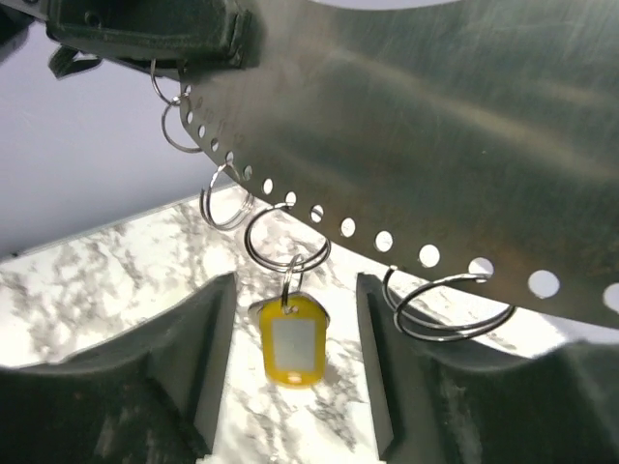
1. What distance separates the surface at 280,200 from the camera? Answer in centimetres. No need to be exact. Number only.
10
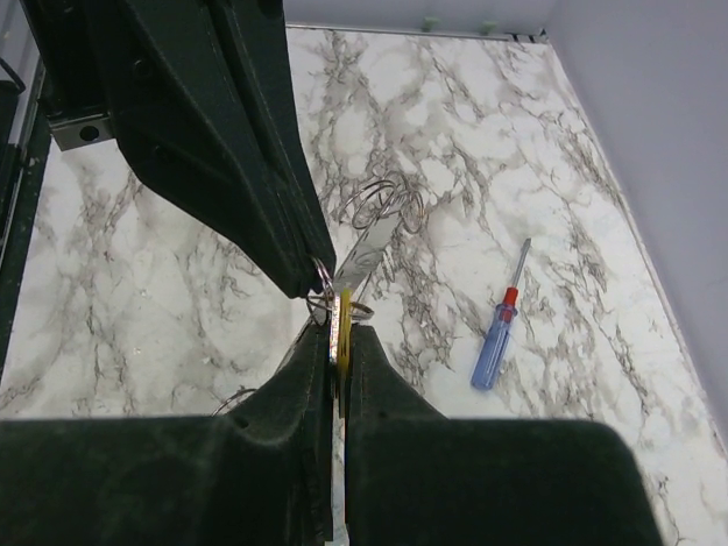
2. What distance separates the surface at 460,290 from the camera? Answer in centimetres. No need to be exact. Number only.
51
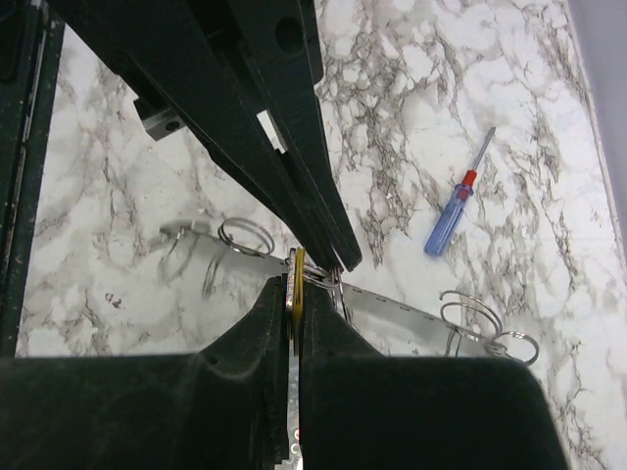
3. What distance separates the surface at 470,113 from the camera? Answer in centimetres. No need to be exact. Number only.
51
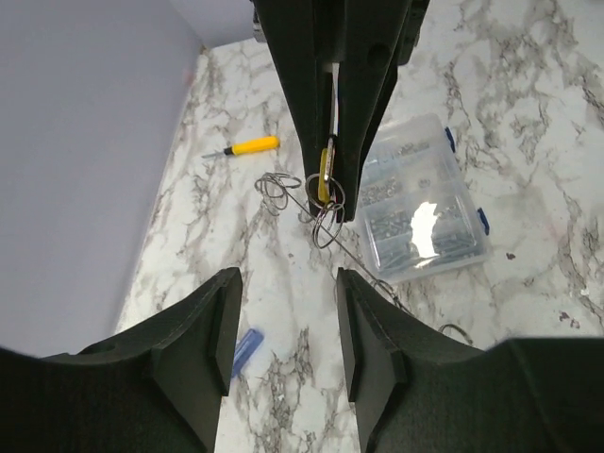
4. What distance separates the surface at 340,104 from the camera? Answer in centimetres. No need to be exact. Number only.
14
